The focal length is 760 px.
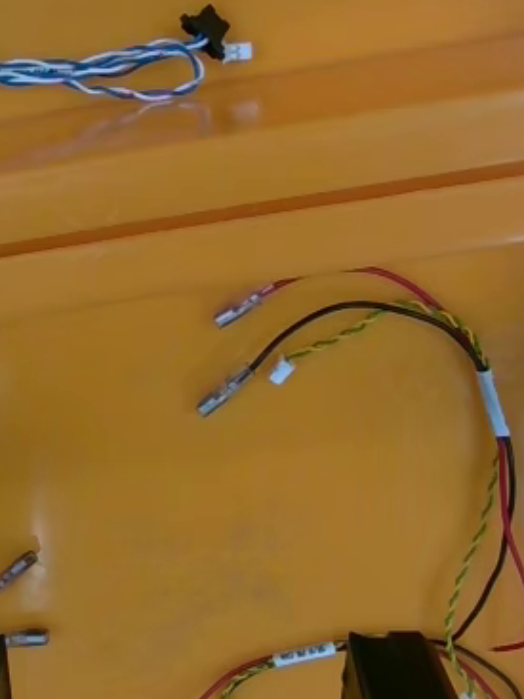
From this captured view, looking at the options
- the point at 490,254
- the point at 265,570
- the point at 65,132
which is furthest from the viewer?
the point at 265,570

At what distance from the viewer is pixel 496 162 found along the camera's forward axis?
0.159m

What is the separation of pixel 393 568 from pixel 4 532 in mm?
140

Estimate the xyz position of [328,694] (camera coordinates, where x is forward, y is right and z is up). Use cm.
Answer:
(30.7, 2.5, -13.4)

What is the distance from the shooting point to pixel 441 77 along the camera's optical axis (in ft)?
0.574

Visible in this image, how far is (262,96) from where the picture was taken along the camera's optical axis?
18.8cm

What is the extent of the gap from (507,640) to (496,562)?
3.8cm

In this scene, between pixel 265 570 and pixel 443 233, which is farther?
pixel 265 570

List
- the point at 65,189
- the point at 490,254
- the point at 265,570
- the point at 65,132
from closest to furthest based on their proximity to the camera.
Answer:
the point at 65,189
the point at 65,132
the point at 490,254
the point at 265,570

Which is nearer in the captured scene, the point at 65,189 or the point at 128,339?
the point at 65,189

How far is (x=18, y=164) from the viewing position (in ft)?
0.525

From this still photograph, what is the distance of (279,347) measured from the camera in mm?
242

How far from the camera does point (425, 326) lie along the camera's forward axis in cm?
24.3

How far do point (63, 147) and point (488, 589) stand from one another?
21.7cm

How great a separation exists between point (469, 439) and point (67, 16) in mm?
184

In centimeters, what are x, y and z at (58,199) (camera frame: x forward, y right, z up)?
(15.5, -4.3, 3.2)

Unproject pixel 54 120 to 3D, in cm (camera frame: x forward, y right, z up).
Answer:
(20.3, -5.8, 6.4)

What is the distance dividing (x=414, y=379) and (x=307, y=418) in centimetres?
3.7

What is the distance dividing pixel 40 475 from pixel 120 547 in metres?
0.040

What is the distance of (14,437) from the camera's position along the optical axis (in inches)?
9.83

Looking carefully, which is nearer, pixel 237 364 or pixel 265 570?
pixel 237 364

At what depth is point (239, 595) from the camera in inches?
11.17

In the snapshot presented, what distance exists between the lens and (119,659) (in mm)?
294
